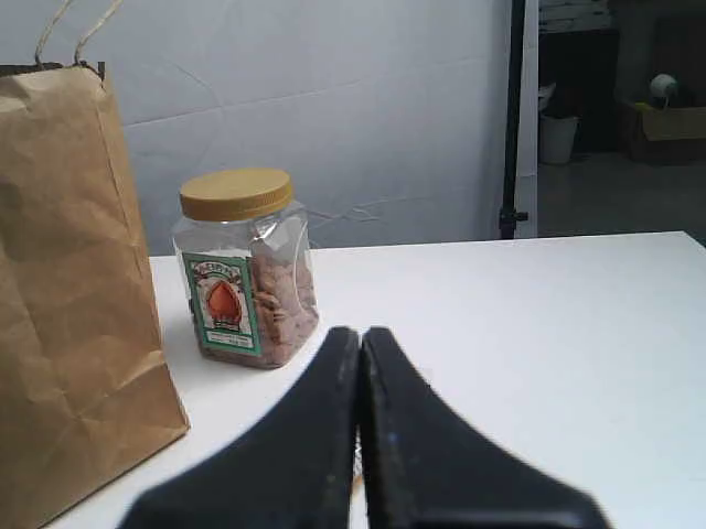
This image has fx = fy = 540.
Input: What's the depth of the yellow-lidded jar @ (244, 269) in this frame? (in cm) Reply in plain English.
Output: Depth: 46.6 cm.
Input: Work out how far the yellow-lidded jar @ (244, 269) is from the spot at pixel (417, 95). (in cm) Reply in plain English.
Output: Straight line: 62.0 cm.
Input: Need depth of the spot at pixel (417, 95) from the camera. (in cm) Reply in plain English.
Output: Its depth is about 97.4 cm.
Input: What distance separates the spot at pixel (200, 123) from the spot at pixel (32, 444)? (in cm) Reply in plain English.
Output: My estimate is 74.4 cm.
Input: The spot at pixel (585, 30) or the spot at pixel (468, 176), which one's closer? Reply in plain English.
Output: Closer: the spot at pixel (468, 176)
